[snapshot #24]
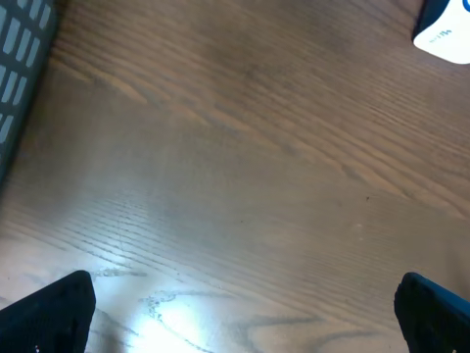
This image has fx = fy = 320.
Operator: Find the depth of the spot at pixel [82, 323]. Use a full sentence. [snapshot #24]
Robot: Looking through the camera, the spot at pixel [82, 323] is about 95 millimeters away.
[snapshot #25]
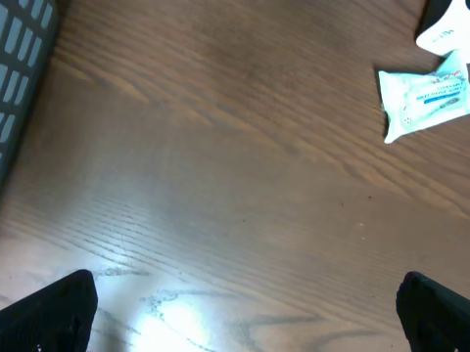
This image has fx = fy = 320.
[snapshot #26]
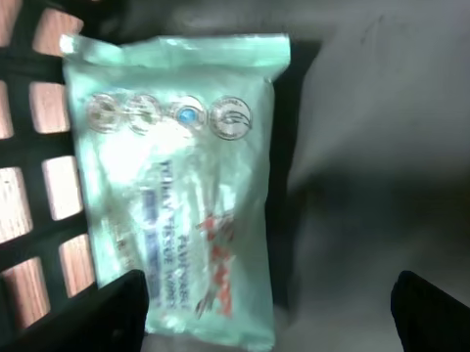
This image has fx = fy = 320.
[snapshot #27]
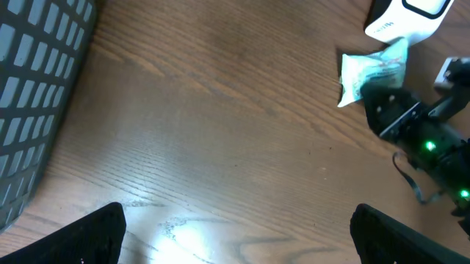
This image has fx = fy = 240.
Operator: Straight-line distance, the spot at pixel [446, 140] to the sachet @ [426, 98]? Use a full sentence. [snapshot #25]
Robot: The distance separating the spot at pixel [446, 140] and the sachet @ [426, 98] is roughly 71 millimeters.
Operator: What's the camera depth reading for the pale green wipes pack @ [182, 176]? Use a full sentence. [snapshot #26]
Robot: The pale green wipes pack @ [182, 176] has a depth from the camera of 108 millimeters.
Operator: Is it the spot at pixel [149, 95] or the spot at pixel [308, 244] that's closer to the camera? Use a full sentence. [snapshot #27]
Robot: Comparing the spot at pixel [149, 95] with the spot at pixel [308, 244], the nearer to the camera is the spot at pixel [149, 95].
